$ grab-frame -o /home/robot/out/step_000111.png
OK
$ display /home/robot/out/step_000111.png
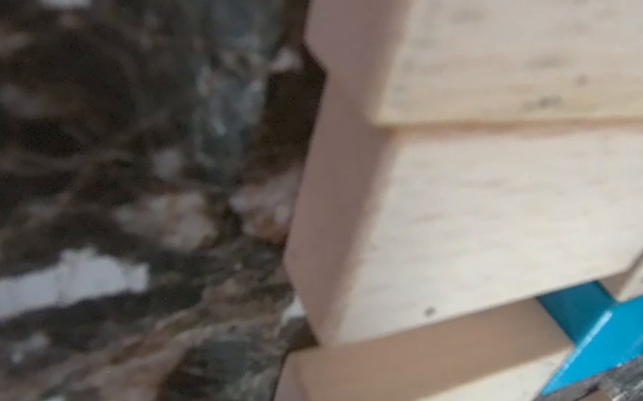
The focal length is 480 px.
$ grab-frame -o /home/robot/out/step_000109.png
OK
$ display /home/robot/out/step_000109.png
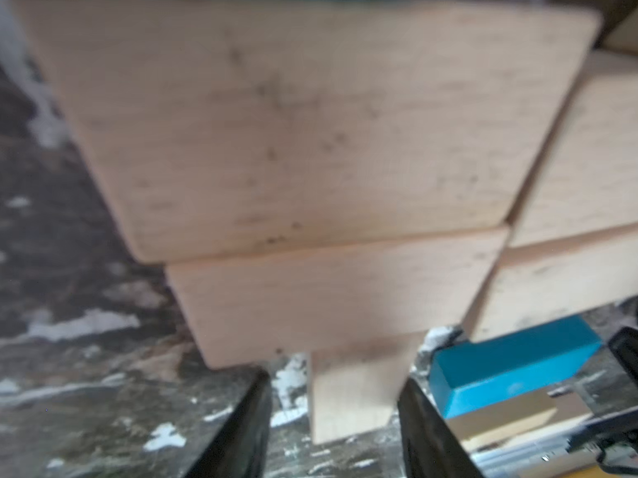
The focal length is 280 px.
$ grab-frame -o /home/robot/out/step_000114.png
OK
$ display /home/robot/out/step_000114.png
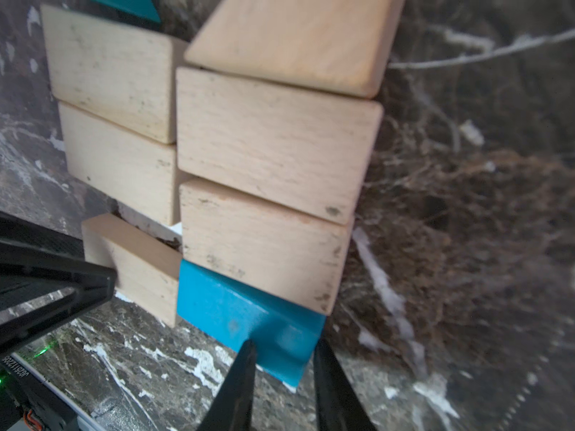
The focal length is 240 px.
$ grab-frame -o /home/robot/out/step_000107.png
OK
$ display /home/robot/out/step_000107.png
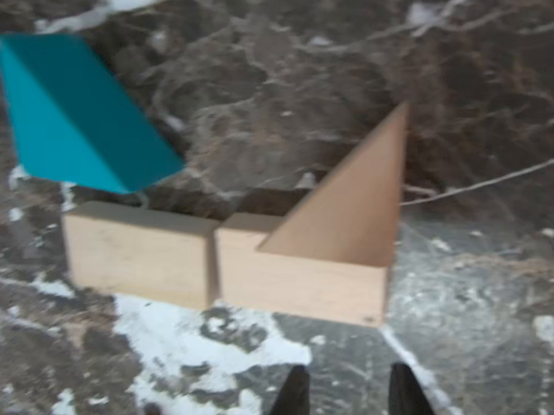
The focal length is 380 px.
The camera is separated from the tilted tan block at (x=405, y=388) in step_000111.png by 81mm.
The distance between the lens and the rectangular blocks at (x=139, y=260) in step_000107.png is 156mm.
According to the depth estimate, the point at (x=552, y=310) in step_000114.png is 68mm from the camera.
